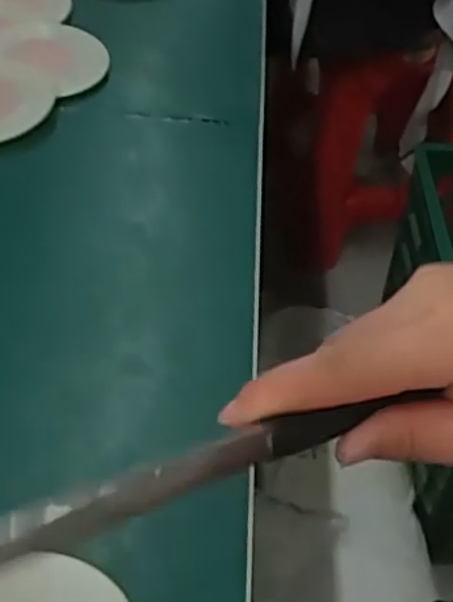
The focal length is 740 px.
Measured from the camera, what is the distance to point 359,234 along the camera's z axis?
138.8 cm

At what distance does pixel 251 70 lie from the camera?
59.2 centimetres

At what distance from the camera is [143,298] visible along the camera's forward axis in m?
0.382

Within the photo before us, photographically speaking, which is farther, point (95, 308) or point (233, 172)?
point (233, 172)

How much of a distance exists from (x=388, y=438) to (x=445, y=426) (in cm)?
2.2

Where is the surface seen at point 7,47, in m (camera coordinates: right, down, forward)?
(-0.146, -0.170, 0.519)

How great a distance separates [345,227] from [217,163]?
3.053ft

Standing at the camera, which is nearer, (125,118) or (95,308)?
(95,308)

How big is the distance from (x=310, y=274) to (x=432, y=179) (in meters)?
0.419

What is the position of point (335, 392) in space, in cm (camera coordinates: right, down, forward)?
(3.8, 3.2, 25.2)

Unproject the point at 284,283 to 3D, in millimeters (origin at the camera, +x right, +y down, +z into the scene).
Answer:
(113, -33, 1437)

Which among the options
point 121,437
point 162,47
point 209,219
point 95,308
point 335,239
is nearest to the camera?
point 121,437

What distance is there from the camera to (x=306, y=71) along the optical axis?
1.413 metres

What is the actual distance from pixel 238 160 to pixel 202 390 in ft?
0.595

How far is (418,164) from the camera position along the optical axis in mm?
1046

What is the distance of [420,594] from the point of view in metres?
0.610

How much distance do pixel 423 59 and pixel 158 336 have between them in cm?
98.7

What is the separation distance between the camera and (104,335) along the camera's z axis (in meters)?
0.368

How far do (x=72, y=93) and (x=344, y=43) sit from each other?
2.586ft

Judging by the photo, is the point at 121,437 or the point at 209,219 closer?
the point at 121,437

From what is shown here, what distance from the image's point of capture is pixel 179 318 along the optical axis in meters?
0.378

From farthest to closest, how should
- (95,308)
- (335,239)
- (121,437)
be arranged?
(335,239) → (95,308) → (121,437)

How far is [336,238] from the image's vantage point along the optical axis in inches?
54.44
